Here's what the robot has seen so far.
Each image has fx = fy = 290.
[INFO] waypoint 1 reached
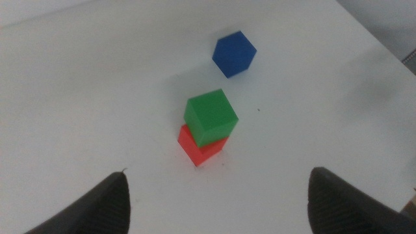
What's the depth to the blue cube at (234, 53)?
Relative to the camera, the blue cube at (234, 53) sits at a depth of 51.1 centimetres.

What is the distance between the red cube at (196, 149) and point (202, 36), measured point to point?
From the red cube at (196, 149) to point (202, 36) it is 27.6 centimetres.

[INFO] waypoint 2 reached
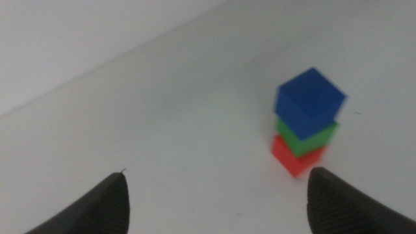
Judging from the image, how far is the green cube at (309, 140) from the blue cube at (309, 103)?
The segment joining the green cube at (309, 140) and the blue cube at (309, 103) has a length of 5.5 centimetres.

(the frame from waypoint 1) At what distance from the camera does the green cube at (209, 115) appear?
Relative to the camera, the green cube at (209, 115) sits at a depth of 37.0 centimetres.

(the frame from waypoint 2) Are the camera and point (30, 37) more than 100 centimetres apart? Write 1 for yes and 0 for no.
0

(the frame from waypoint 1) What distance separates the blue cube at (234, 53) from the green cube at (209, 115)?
The direct distance between the blue cube at (234, 53) and the green cube at (209, 115) works out to 18.3 centimetres.

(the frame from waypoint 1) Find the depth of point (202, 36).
The depth of point (202, 36) is 59.6 centimetres.

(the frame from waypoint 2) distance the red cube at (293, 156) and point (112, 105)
Going straight from the red cube at (293, 156) to point (112, 105) covers 32.8 centimetres.

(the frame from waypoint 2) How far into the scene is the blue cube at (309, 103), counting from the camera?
The depth of the blue cube at (309, 103) is 31.5 centimetres.

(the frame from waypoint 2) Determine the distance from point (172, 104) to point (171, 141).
Measured point to point, point (172, 104) and point (171, 141) are 7.8 centimetres apart.

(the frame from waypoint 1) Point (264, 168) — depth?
The image puts point (264, 168) at a depth of 47.1 centimetres.

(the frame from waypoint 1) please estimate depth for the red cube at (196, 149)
The depth of the red cube at (196, 149) is 41.5 centimetres.

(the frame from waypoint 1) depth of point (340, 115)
The camera's distance to point (340, 115) comes out to 54.6 centimetres.

